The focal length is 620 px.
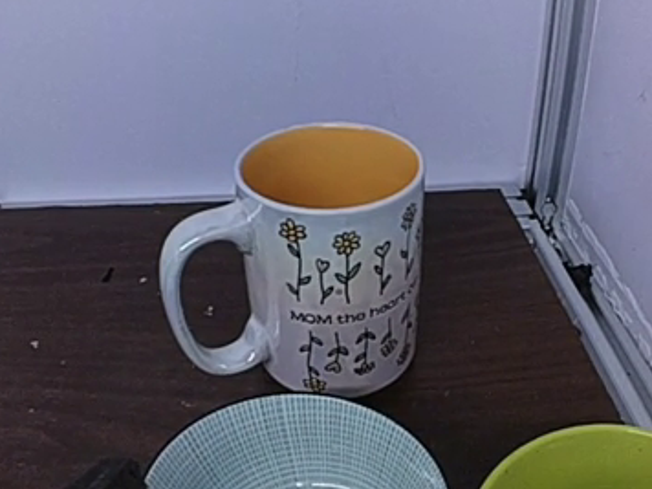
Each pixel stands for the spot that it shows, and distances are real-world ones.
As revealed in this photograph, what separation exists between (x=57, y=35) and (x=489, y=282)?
0.372 m

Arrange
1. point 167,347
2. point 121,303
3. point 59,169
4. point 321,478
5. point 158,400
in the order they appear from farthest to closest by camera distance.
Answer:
point 59,169
point 121,303
point 167,347
point 158,400
point 321,478

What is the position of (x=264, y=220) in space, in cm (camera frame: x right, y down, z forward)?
(-2.5, -1.0, 25.6)

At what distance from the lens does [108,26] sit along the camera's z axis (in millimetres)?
438

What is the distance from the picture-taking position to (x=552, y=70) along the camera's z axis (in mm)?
463

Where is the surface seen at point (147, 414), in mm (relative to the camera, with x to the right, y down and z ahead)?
(-94, 90, 312)

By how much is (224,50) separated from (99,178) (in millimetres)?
159

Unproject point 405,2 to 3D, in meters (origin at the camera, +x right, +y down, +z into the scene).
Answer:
(0.058, -0.181, 0.439)

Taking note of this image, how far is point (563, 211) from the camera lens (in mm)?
503

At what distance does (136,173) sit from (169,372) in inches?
8.90

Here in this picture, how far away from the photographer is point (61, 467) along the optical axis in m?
0.281

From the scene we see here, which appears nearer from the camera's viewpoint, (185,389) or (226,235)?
(226,235)

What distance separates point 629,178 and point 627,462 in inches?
9.46

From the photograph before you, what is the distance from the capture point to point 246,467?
24.1cm

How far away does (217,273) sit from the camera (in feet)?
1.350

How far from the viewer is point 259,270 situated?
27.8cm

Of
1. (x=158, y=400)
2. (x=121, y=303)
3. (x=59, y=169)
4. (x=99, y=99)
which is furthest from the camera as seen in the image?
(x=59, y=169)

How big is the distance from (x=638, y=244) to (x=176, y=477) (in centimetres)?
33.2

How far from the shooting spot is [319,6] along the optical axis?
1.439 feet

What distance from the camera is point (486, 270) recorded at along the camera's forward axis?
40.7 centimetres

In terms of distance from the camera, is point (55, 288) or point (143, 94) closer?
point (55, 288)

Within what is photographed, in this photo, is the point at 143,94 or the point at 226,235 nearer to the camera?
the point at 226,235
